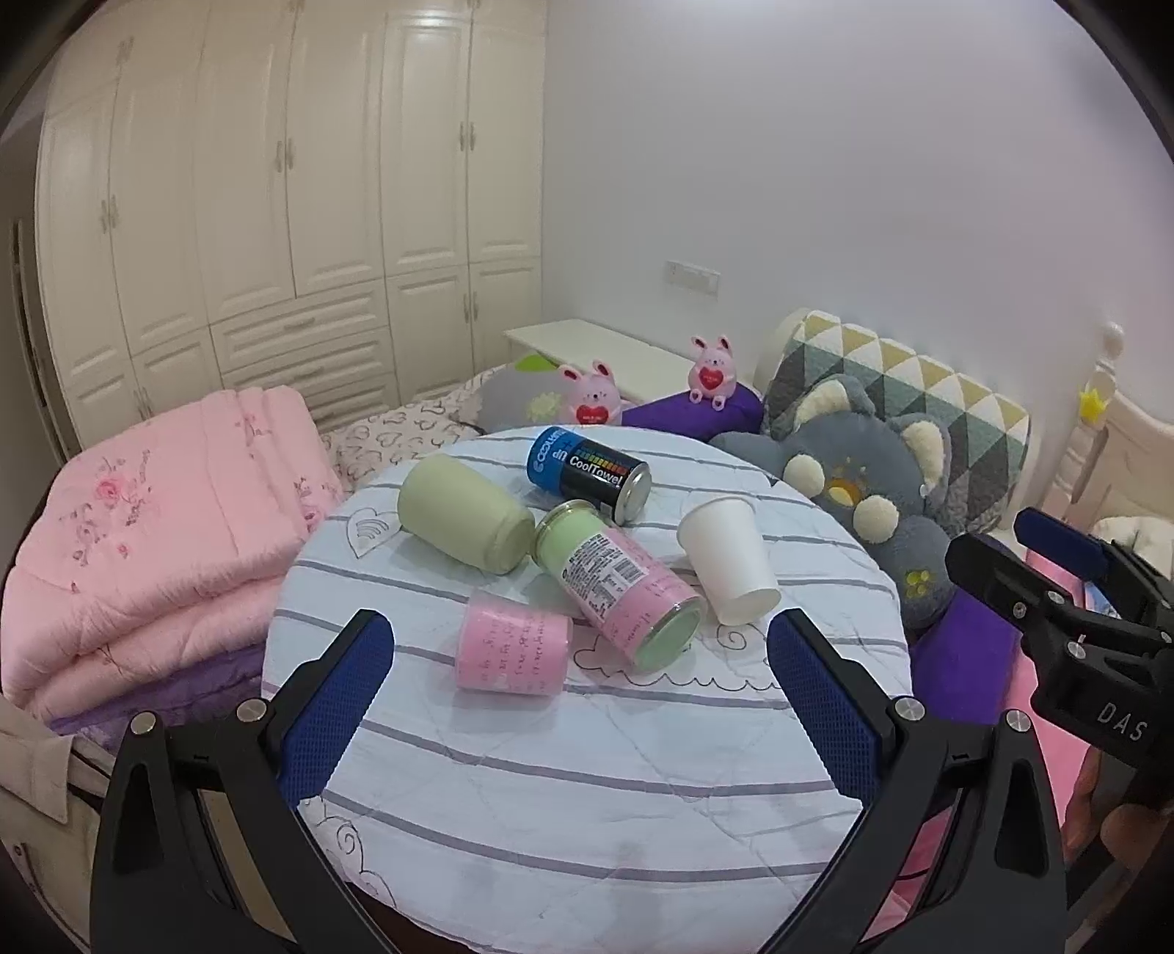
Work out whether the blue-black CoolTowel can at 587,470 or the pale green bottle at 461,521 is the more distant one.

The blue-black CoolTowel can

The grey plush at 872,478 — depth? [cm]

Roughly 73.3 cm

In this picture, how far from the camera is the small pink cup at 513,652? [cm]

Roughly 25.2 cm

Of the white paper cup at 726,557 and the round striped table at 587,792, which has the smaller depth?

The round striped table

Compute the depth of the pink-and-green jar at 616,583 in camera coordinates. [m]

Roughly 0.287 m

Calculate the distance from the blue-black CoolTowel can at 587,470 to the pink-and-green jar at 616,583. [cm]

Roughly 14.5 cm

